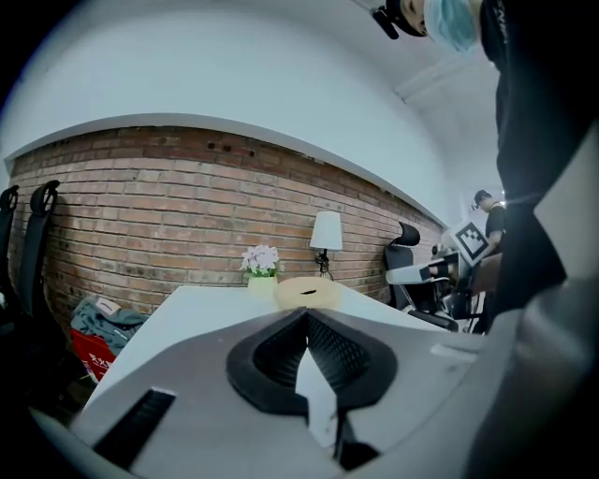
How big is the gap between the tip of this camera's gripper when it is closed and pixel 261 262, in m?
0.421

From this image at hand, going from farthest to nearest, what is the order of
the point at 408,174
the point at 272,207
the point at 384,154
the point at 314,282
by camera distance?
the point at 408,174, the point at 384,154, the point at 272,207, the point at 314,282

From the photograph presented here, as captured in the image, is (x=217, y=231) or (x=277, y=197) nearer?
(x=217, y=231)

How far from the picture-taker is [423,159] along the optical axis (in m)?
1.114

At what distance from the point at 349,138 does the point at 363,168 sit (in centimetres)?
18.8

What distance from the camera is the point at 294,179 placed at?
2.291ft

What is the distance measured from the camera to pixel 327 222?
2.109 ft

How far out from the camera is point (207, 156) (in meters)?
0.513

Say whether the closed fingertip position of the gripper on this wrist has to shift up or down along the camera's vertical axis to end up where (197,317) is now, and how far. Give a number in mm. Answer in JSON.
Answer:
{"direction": "down", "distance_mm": 172}

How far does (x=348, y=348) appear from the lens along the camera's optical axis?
2.52 inches

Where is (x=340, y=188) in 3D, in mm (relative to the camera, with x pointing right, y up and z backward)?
(241, 310, -829)

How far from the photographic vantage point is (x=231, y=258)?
1.914ft

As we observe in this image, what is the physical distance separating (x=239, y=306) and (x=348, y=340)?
470 millimetres

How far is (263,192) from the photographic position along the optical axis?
63.4 cm

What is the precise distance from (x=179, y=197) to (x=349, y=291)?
90.4cm

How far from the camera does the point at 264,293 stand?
1.751 feet

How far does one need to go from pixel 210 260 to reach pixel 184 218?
21.0 centimetres

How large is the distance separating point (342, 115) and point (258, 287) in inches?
38.78

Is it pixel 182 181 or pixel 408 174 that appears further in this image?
pixel 408 174

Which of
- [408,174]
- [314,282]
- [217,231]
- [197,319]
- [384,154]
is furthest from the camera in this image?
[408,174]

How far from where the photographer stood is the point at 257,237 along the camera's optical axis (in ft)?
2.073

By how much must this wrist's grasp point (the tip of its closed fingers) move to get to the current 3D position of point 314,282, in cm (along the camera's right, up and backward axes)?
(3.8, -9.3, -34.9)

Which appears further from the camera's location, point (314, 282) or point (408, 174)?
point (408, 174)

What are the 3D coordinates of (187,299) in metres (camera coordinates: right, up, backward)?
(-0.399, -0.217, -0.395)

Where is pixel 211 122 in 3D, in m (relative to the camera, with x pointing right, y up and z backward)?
(-0.369, 0.479, -0.422)

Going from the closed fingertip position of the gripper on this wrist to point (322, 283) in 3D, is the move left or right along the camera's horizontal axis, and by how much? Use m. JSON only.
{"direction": "right", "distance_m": 0.064}

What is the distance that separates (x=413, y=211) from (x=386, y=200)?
0.583 metres
